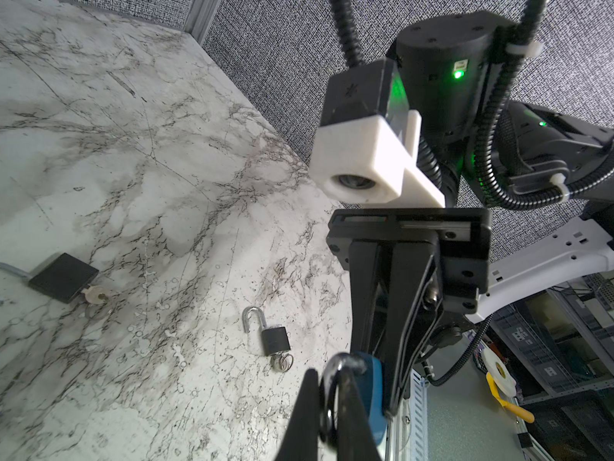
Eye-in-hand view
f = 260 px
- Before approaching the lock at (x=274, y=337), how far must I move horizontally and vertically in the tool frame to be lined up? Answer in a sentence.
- To center the lock at (x=274, y=337) on the tool axis, the gripper moves 0.059 meters left and 0.155 meters down.
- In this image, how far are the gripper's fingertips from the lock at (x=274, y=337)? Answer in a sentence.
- The gap between the jaw tips and the lock at (x=274, y=337) is about 0.237 meters.
